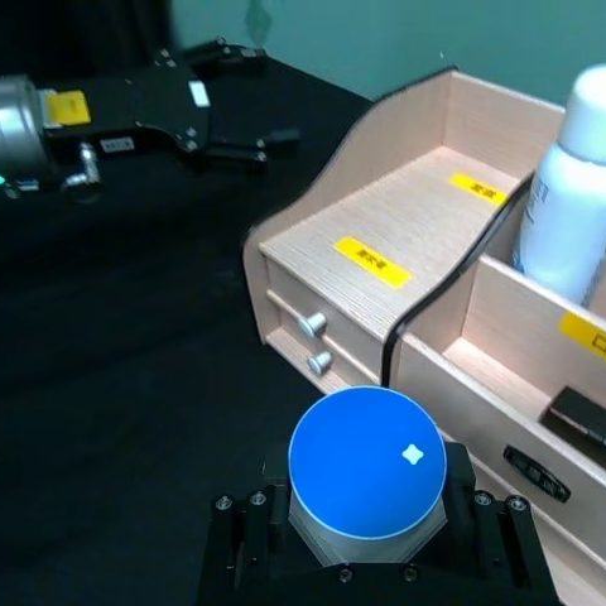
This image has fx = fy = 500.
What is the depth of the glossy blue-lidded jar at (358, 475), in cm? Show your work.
Real size ≈ 4.6 cm
Edge pixels: (289, 478), (446, 473)
Size in pixels = √((446 - 289)² + (478 - 473)²) = 157 px
Depth = focal length · real size / size in pixels = 500 · 4.6 / 157 = 14.6 cm
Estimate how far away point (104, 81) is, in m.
0.305
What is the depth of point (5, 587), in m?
0.237
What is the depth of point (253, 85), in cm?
66.5
